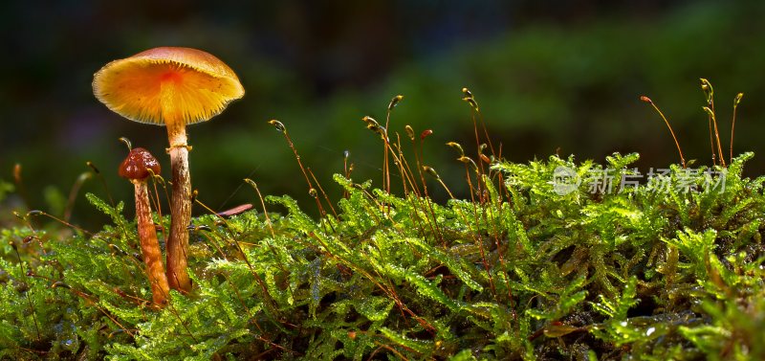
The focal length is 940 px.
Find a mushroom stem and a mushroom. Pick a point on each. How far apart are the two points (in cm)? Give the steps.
Mushroom stem: at (179, 208), depth ≈ 19.2 cm
Mushroom: at (173, 108), depth ≈ 20.0 cm
Gap across the image ≈ 2.1 cm
Depth gap = 20.0 - 19.2 = 0.8 cm
Total distance = sqrt(gap across the image^2 + depth gap^2) = sqrt(2.1^2 + 0.8^2) = 2.2 cm
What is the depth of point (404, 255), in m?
0.175
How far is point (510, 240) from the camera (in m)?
0.173
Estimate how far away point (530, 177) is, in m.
0.180
